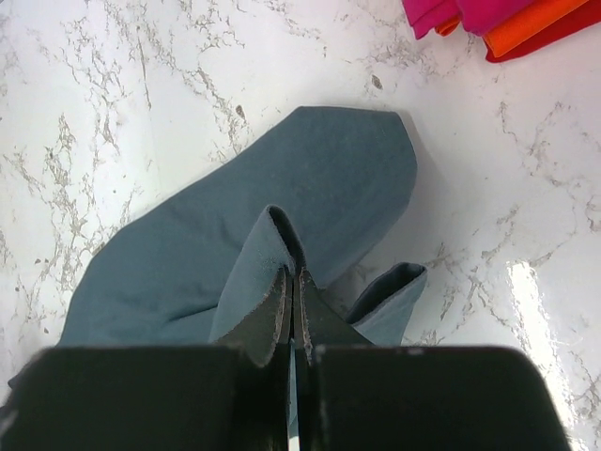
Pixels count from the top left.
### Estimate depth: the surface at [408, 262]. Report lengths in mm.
~254 mm

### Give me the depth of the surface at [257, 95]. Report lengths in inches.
~13 in

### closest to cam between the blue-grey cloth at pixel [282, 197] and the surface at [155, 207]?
the blue-grey cloth at pixel [282, 197]

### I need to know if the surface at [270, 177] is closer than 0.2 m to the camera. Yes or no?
no

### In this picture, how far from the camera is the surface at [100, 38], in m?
~0.44 m

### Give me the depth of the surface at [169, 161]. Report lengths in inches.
~15 in

